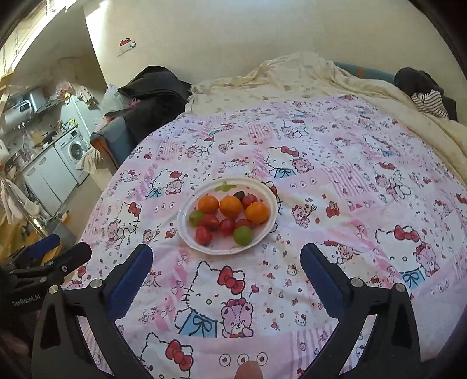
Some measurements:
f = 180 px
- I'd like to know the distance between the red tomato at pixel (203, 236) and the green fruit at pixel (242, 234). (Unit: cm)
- They're about 7.2 cm apart.
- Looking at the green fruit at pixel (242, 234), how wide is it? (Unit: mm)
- Looks like 31 mm.
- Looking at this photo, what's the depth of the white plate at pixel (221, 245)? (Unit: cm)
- The depth is 31.4 cm.
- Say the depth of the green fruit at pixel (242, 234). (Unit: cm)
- Around 28.8 cm.
